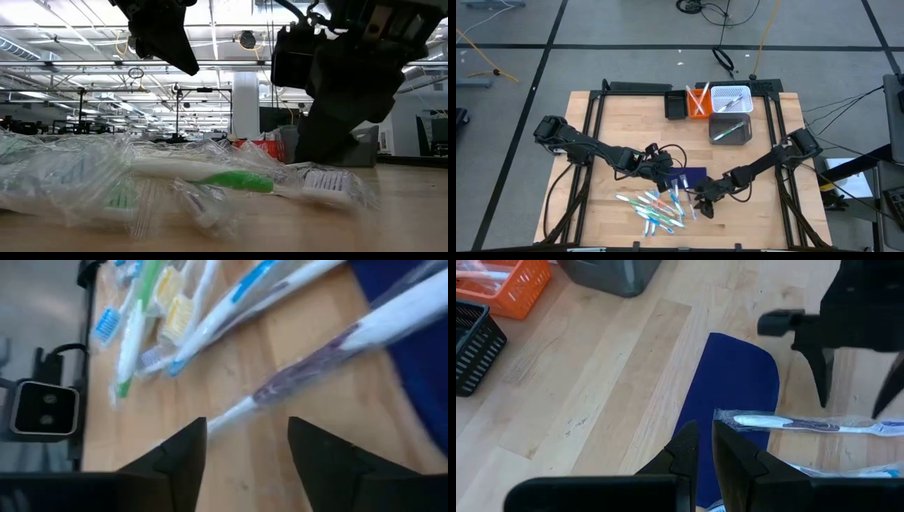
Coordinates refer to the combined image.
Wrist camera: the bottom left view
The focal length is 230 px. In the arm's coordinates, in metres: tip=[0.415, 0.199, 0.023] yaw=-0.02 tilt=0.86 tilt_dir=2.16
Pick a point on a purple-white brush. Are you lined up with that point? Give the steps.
Purple-white brush: pixel (329, 358)
Spot straight below the gripper: (261, 429)
Gap right in the image ≈ 0.038 m
Gap up in the image ≈ 0.031 m
Image right, in the arm's axes = (cos(yaw), sin(yaw)) = (cos(-0.02), sin(-0.02)) = (1.000, -0.020)
Image up, in the arm's axes = (-sin(yaw), cos(yaw)) = (0.020, 1.000)
Move = gap right × image right + gap up × image up = 0.038 × (1.000, -0.020) + 0.031 × (0.020, 1.000) = (0.039, 0.030) m
New position = tip + move = (0.415, 0.199) + (0.039, 0.030) = (0.454, 0.229) m
Distance to move = √(0.039² + 0.030²) = 0.049 m
Lined up (within 0.02 m)? 0.049 ≥ 0.02, so no
